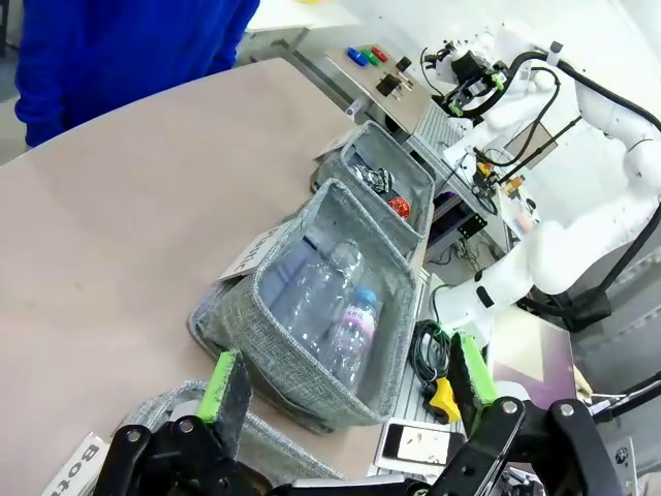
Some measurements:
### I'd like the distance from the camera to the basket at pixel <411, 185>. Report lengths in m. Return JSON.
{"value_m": 0.889}

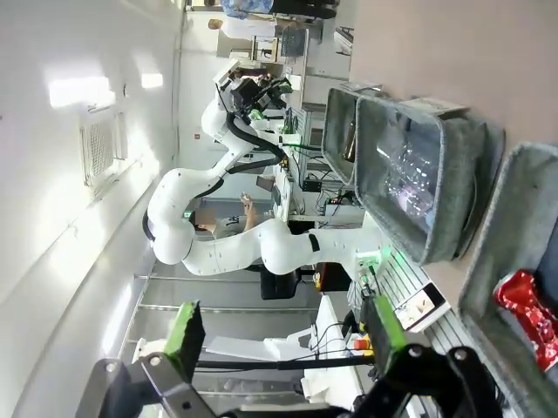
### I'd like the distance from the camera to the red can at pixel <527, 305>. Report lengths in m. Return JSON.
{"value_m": 0.250}

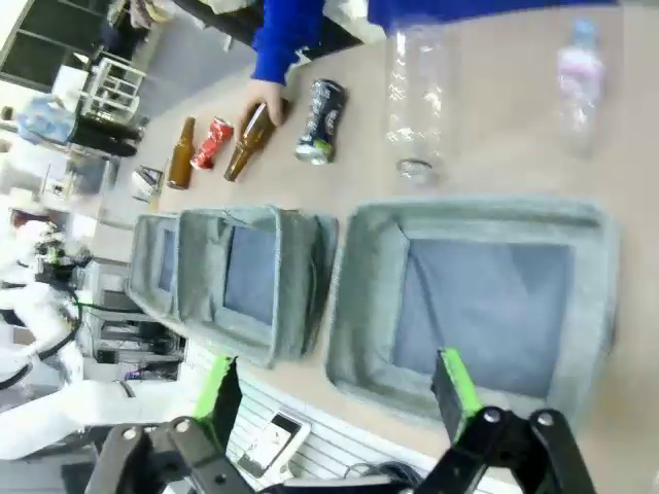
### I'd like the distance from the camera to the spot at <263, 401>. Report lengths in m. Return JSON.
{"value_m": 0.801}

